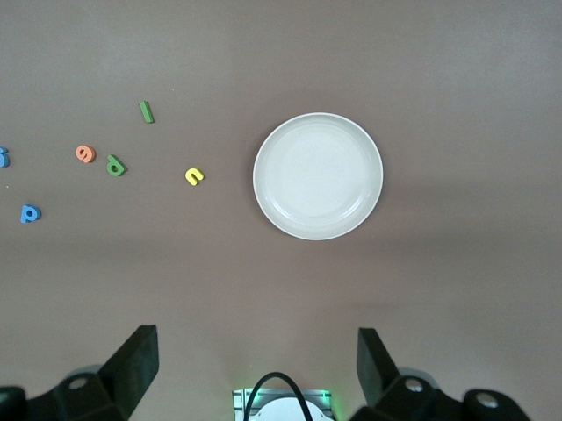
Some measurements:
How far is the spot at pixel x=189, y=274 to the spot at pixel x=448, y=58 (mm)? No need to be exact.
536 millimetres
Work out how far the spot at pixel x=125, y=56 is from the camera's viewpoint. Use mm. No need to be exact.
495 millimetres
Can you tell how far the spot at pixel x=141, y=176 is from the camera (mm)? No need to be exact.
548 millimetres
